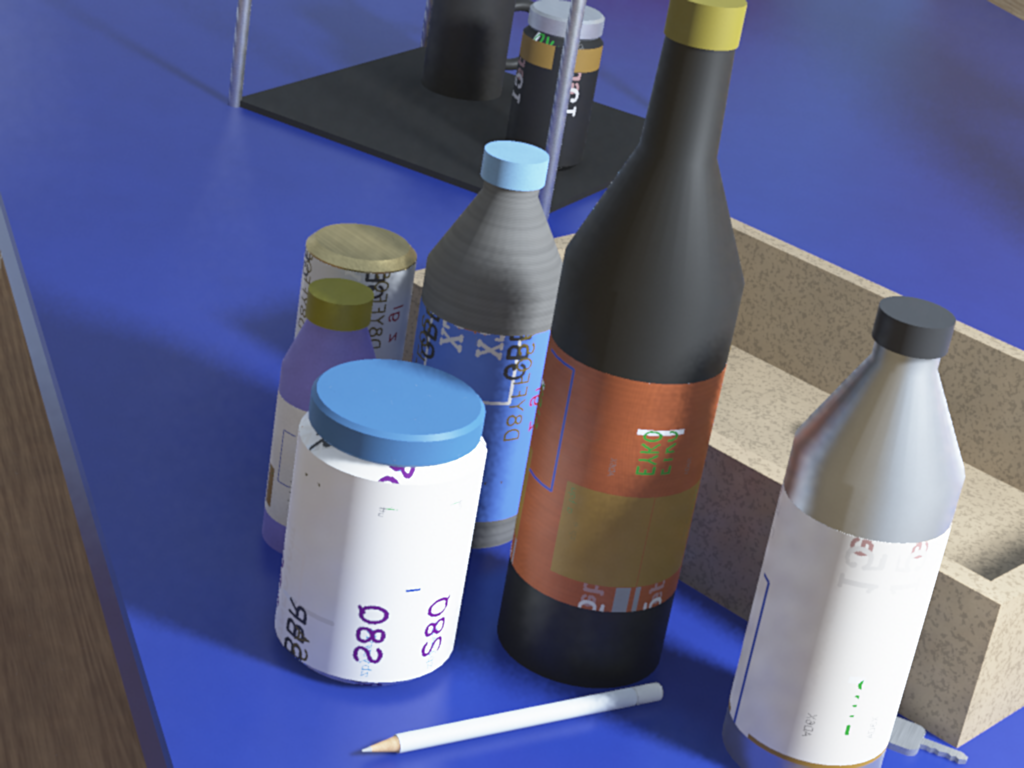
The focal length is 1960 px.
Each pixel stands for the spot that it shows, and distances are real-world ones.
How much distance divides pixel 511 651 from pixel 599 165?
682 millimetres

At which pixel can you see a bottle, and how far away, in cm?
(631, 383), 79.9 cm

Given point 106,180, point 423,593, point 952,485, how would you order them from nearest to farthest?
point 952,485, point 423,593, point 106,180

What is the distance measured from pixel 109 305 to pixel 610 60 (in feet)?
2.480

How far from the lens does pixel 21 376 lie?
2.427 m

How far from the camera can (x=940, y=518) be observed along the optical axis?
768mm

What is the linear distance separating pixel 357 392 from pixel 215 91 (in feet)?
2.509

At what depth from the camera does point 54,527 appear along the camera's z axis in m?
2.123

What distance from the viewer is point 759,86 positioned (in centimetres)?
177.7

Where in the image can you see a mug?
[470,47]

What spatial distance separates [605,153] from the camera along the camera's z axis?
1.518 meters

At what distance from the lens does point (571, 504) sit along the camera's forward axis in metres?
0.828

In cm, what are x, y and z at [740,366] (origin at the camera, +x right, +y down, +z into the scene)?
(13.9, -1.1, 119.7)

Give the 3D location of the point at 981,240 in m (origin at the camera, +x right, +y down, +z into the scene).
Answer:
(0.356, -0.109, 1.489)

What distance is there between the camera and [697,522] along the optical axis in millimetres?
943

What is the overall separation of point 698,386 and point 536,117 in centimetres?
66.3

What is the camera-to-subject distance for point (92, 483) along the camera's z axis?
3.131 ft

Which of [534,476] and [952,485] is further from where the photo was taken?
[534,476]

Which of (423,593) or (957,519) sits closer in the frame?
(423,593)
